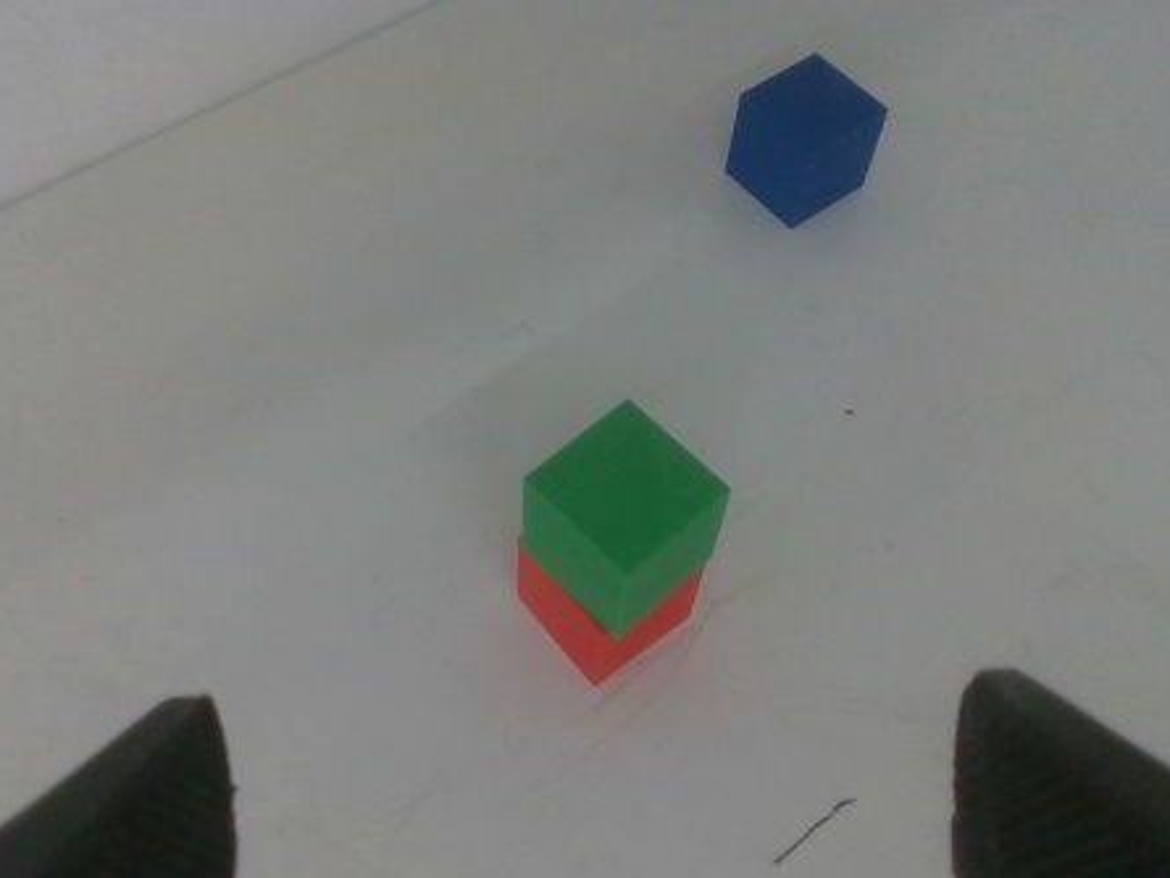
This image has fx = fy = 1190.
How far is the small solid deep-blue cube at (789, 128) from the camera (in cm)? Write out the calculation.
Actual span ~ 7.7 cm
Endpoints: (745, 93), (860, 185)
Apparent span = sqrt((860 - 745)**2 + (185 - 93)**2) = 147 px
Distance from the camera = focal length * actual span / apparent span = 1190 * 7.7 / 147 = 62.3 cm
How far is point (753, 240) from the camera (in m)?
0.604
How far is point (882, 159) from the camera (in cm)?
63.5
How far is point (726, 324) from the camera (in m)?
0.574
